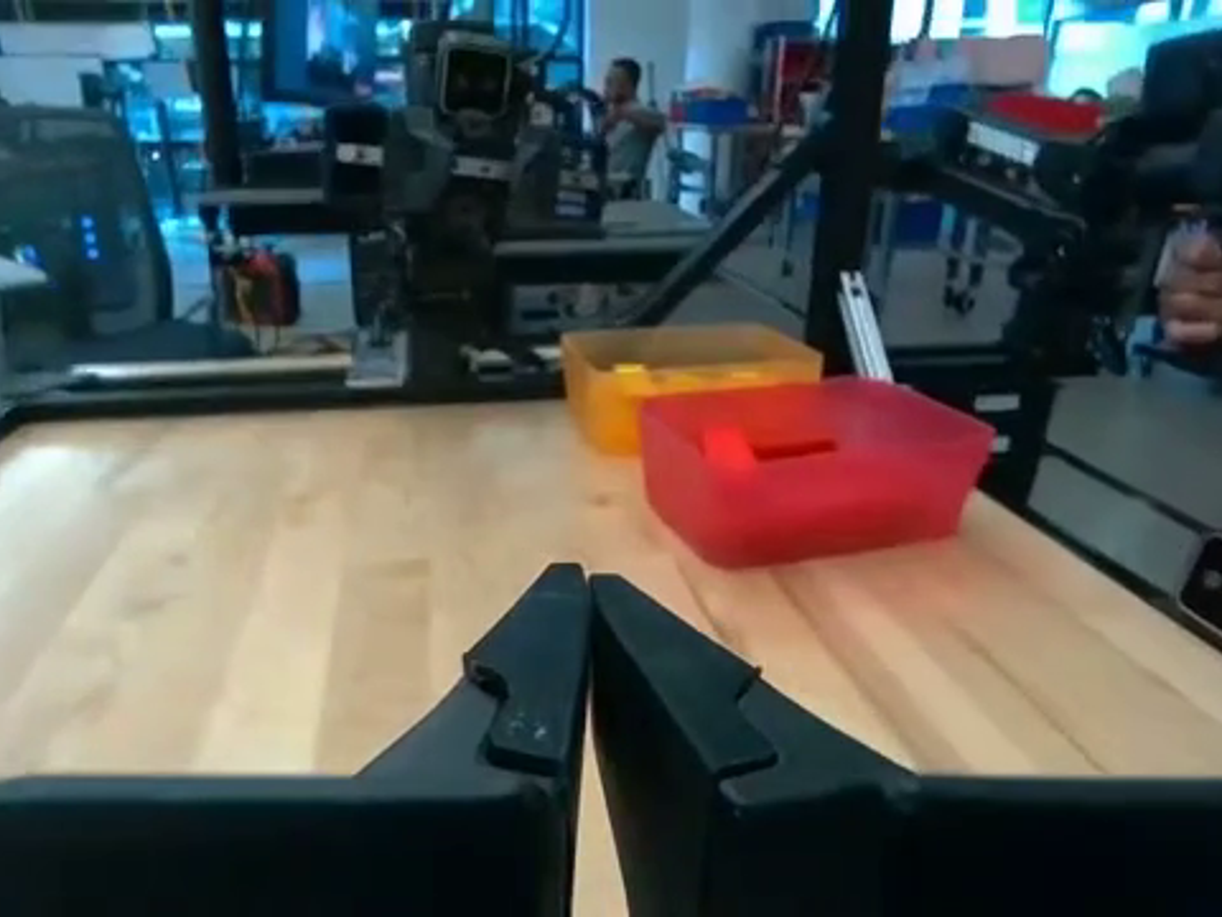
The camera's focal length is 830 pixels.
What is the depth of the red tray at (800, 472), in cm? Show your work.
True size ≈ 19.7 cm
Edges: (647, 487), (989, 453)
Apparent size = √((989 − 647)² + (487 − 453)²) = 344 px
Depth = focal length × true size / apparent size = 830 × 19.7 / 344 = 47.5 cm
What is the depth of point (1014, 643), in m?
0.396
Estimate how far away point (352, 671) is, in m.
0.386
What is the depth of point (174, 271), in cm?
265.2
